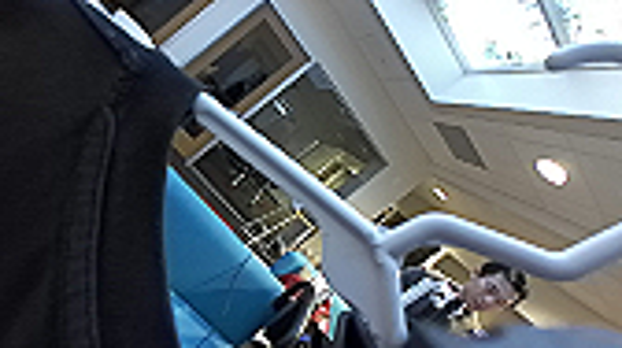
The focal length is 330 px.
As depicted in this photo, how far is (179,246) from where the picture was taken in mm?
1231

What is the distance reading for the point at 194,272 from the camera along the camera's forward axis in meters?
1.263

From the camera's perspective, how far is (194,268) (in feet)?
4.136

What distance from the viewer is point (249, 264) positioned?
1323mm

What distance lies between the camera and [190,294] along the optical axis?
1280mm
